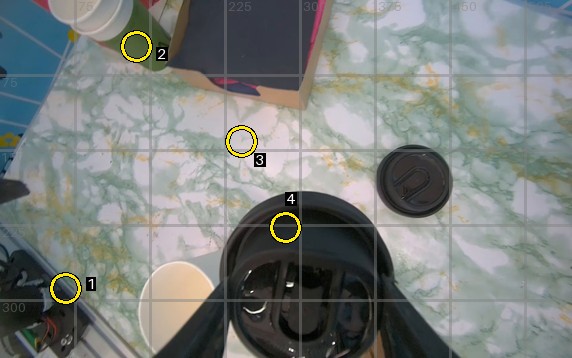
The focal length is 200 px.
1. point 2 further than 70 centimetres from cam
No.
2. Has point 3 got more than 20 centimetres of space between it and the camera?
Yes.
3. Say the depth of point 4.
Approximately 9.0 centimetres.
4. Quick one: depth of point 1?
Approximately 33.7 centimetres.
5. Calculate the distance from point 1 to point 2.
Approximately 38.8 centimetres.
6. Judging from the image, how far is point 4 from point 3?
Approximately 25.6 centimetres.
